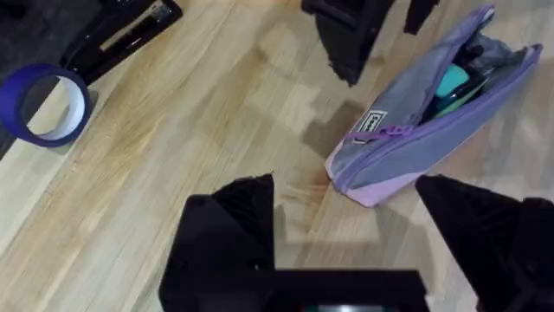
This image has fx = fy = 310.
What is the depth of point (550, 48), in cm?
37.2
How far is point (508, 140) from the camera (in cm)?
34.3
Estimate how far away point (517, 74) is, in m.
0.272
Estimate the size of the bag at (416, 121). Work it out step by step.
True size: about 23.1 cm
Opposite edges: (337, 190), (505, 44)
Size in the image = sqrt((505 - 337)^2 + (190 - 44)^2) = 223 px
